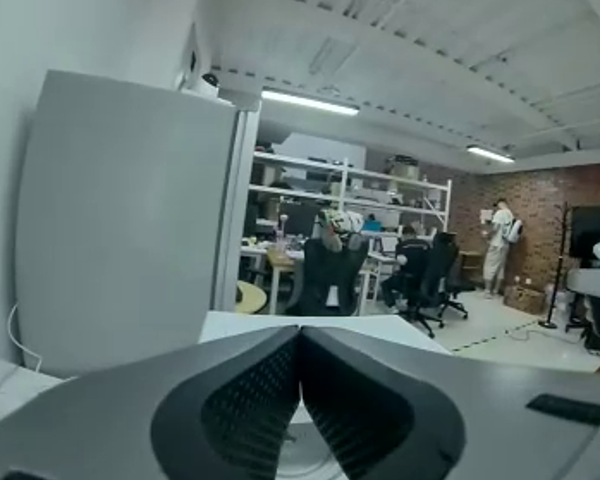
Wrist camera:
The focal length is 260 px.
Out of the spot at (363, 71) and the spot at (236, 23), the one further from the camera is the spot at (363, 71).
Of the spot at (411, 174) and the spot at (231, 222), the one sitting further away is the spot at (411, 174).
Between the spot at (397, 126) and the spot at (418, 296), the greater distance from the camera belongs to the spot at (397, 126).
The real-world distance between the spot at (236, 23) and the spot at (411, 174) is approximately 3.15 m.
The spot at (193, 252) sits 0.61 m from the camera.
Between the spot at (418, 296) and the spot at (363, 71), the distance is 2.68 m.
